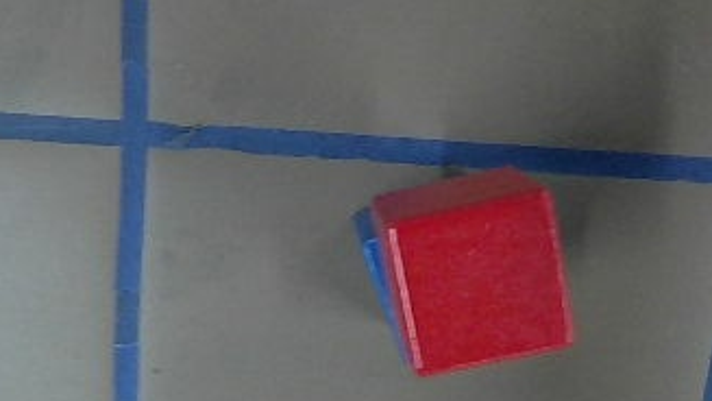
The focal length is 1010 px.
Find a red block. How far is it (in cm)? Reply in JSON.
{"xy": [469, 245], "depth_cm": 30.0}
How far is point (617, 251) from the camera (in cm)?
39.3
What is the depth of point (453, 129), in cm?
38.2
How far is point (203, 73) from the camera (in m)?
0.377
